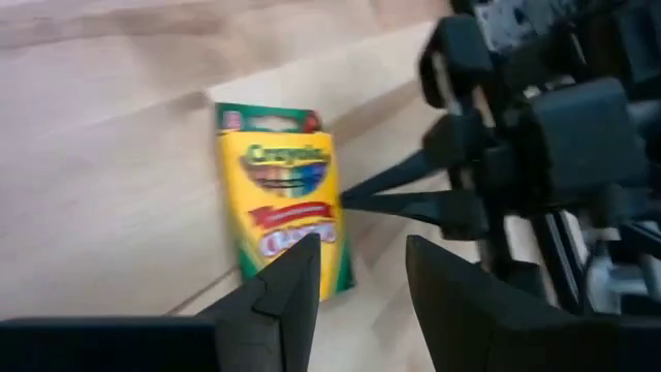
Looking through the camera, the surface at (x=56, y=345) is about 0.036 metres away.
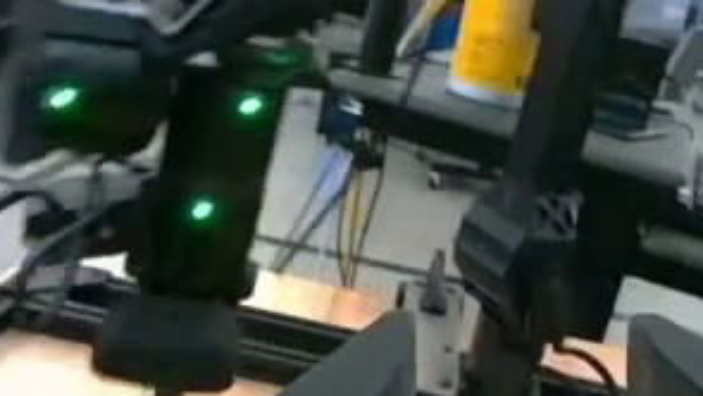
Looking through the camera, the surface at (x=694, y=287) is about 0.843 metres away.
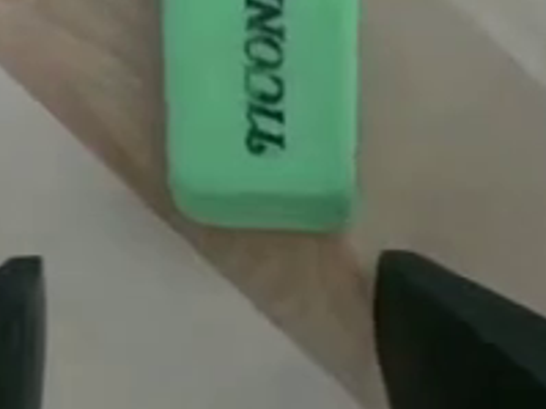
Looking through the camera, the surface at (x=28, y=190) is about 0.115 metres away.
